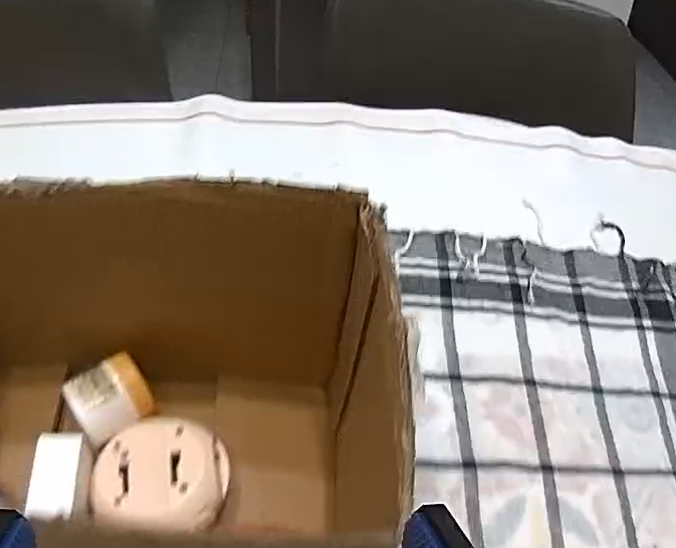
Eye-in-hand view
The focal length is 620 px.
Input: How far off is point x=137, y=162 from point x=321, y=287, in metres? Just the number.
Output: 0.283
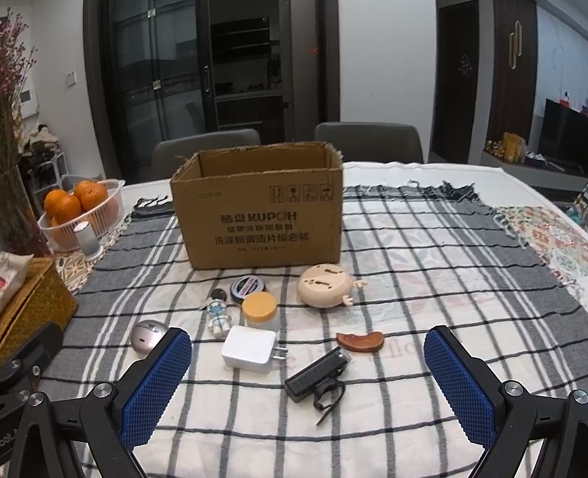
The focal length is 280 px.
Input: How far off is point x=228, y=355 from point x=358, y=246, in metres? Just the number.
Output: 0.277
